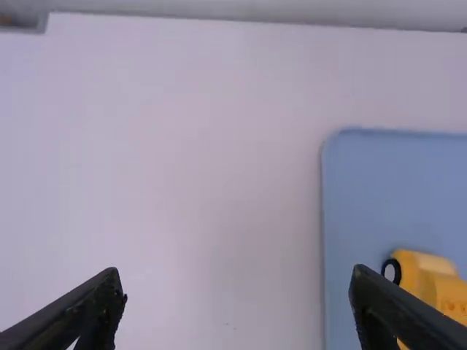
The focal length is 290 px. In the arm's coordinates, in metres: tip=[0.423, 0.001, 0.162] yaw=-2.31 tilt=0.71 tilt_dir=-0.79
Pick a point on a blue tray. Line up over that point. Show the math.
Blue tray: pixel (393, 189)
Spot straight below the gripper: (229, 262)
Offset right in the picture: about 0.178 m
Offset up in the picture: about 0.075 m
Picture right, in the arm's axes = (cos(yaw), sin(yaw)) = (cos(-2.31), sin(-2.31)) = (-0.674, -0.739)
Picture up, in the arm's axes = (-sin(yaw), cos(yaw)) = (0.739, -0.674)
Move = offset right * picture right + offset up * picture up = 0.178 * (-0.674, -0.739) + 0.075 * (0.739, -0.674) = (-0.065, -0.182) m
New position = tip + move = (0.423, 0.001) + (-0.065, -0.182) = (0.358, -0.181) m
Length of the move = sqrt((-0.065)^2 + (-0.182)^2) = 0.193 m
Already lined up (within 0.02 m)? 0.193 >= 0.02, so no
